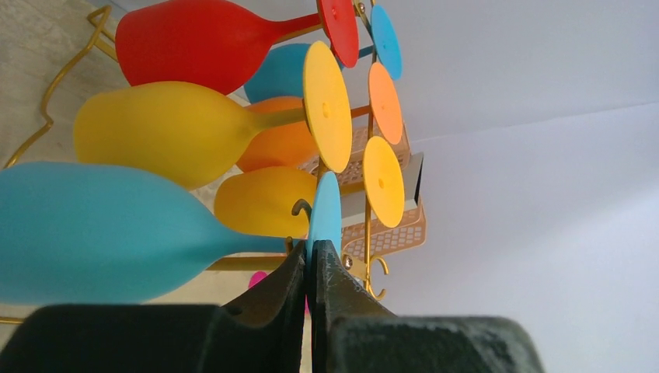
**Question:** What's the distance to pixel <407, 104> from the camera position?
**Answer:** 32.2 in or so.

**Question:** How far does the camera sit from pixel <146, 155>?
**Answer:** 8.1 in.

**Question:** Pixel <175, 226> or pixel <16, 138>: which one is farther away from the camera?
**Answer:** Probably pixel <16, 138>.

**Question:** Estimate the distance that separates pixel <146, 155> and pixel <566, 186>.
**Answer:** They're about 40.1 in apart.

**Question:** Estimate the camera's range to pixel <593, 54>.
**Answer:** It's roughly 25.2 in from the lens.

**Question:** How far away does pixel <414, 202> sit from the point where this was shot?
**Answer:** Close to 24.0 in.

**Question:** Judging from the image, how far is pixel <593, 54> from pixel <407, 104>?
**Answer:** Close to 14.7 in.

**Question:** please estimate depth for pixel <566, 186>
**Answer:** Maybe 35.3 in.

